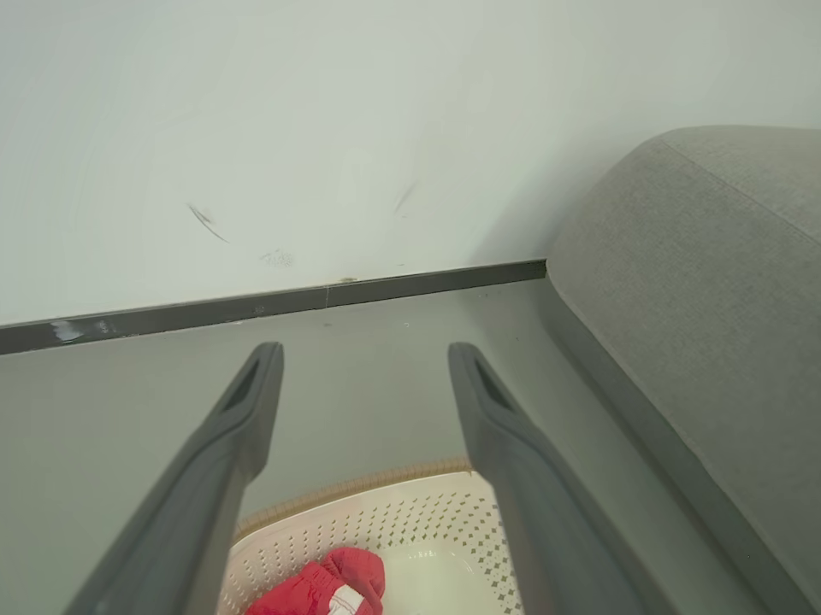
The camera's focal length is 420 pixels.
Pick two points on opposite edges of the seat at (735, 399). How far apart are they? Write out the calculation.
Actual size: about 48.3 cm
Edges: (735, 127), (735, 569)
Size in the image = 569 - 127 = 442 px
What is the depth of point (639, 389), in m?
0.485
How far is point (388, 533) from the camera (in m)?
0.385
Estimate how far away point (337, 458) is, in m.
0.487
